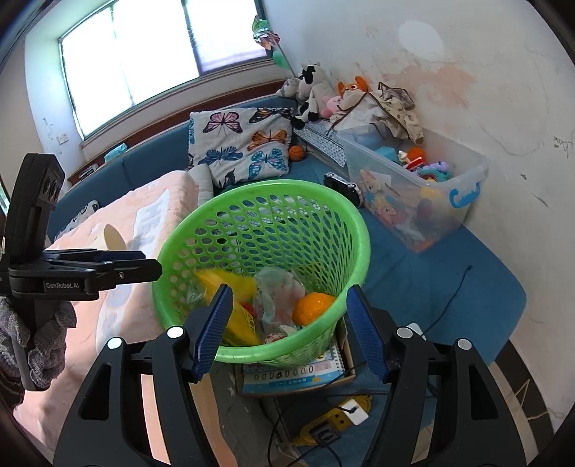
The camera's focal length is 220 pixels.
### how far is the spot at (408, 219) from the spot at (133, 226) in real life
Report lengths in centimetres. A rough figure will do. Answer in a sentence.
The spot at (408, 219) lies at a distance from the spot at (133, 226) of about 65 cm.

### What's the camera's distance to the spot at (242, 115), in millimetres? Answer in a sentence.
From the viewpoint of this photo, the spot at (242, 115) is 1070 mm away.

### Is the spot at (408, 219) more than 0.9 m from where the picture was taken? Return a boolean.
False

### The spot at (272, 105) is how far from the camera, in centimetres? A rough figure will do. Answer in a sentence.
The distance from the camera to the spot at (272, 105) is 116 cm.

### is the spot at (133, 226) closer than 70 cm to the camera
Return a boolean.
True

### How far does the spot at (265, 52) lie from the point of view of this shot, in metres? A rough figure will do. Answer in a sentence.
Looking through the camera, the spot at (265, 52) is about 1.54 m away.

